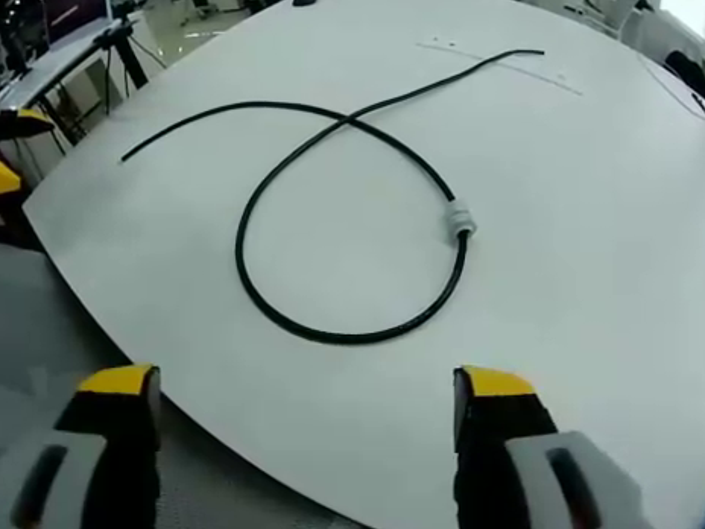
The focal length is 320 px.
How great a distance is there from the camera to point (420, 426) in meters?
0.180

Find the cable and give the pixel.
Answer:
[345, 120]

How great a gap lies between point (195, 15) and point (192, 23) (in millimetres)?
174

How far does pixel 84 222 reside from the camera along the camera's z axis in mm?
280

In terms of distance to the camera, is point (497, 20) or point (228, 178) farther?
point (497, 20)

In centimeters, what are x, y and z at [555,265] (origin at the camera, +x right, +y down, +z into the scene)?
(16.8, 0.5, 22.6)

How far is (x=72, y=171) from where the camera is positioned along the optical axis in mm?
337

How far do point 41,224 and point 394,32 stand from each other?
2.170 ft

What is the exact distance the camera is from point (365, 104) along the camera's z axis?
34.2 centimetres

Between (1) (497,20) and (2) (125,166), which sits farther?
(1) (497,20)

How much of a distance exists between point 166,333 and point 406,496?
207 millimetres

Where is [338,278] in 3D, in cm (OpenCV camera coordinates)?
(-1.0, 1.1, 23.4)

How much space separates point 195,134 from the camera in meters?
0.340

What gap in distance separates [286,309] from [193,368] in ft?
0.269

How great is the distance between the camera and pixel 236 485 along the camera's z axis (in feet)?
0.522

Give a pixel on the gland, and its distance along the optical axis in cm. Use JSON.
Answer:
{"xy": [459, 225], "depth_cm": 23.5}

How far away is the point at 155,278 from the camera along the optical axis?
0.239 m

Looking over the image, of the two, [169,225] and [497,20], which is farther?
[497,20]

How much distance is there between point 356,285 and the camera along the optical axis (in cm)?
23.1
